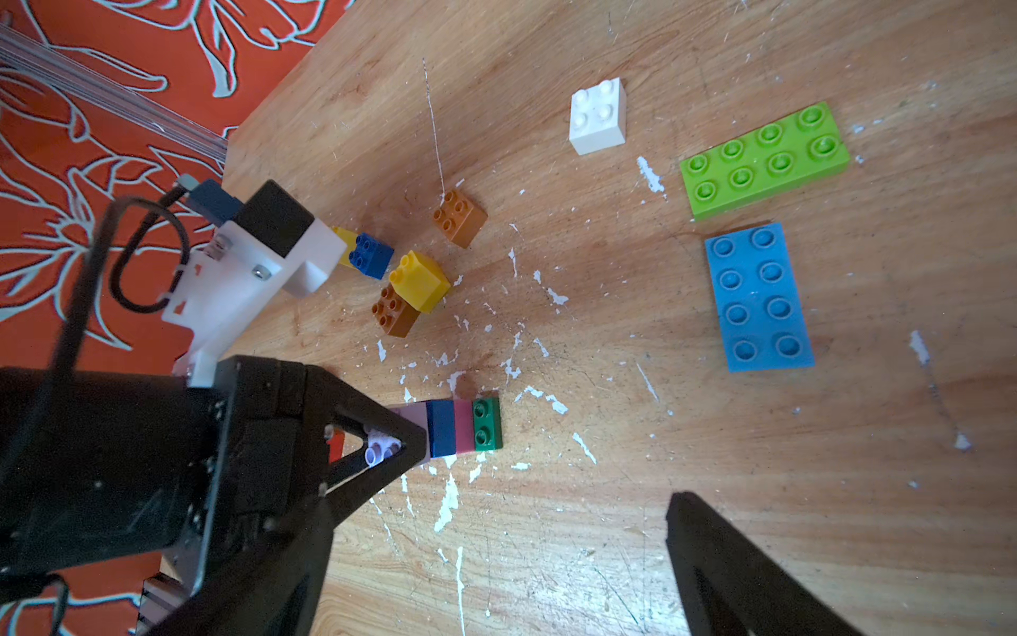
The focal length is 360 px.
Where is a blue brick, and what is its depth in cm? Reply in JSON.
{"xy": [764, 332], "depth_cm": 16.6}
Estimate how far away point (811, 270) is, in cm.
16.8
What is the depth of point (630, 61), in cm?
24.2
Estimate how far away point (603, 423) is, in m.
0.207
